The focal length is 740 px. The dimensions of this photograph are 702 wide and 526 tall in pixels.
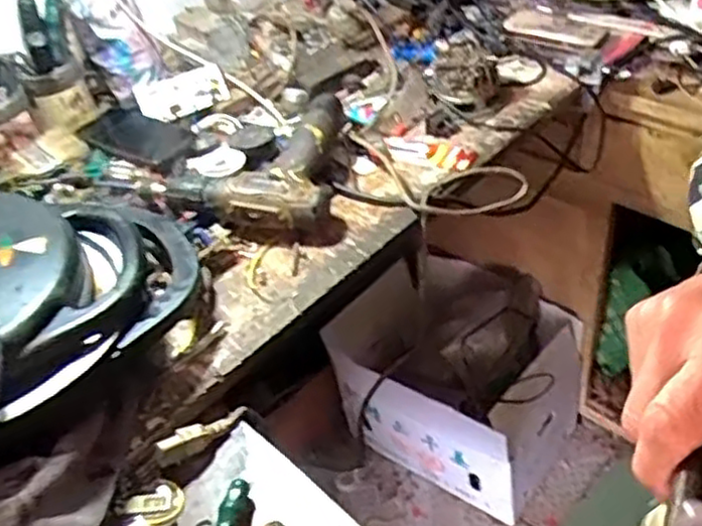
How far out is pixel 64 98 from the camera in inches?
41.63

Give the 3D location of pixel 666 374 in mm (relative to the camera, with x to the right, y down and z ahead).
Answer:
(130, 46, 296)

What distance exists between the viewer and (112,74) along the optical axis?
1093 millimetres

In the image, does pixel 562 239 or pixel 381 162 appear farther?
pixel 562 239

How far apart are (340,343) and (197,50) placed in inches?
24.24

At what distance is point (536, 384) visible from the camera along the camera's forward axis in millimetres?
1248

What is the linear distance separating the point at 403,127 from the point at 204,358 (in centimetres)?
41.2

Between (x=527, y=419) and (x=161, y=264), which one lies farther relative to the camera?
(x=527, y=419)

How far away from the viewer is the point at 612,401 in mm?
1441

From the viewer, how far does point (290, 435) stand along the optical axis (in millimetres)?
1426

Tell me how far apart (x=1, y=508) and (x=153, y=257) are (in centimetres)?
28.3

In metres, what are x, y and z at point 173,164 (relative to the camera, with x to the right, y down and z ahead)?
(-0.221, -0.123, 0.936)

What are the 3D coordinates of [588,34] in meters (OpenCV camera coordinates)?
(0.328, -0.315, 1.007)

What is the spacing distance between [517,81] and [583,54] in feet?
0.303

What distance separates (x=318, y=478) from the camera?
4.826 feet

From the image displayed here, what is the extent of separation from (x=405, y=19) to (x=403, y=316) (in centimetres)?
59.6

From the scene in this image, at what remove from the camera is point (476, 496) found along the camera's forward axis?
137.1cm

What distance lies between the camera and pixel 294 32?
1.072m

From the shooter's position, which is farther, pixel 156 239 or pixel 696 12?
pixel 696 12

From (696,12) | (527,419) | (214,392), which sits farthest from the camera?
(527,419)

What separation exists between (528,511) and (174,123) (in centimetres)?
96.4

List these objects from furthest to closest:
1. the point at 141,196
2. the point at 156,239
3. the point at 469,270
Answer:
the point at 469,270
the point at 141,196
the point at 156,239

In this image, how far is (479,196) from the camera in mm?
847
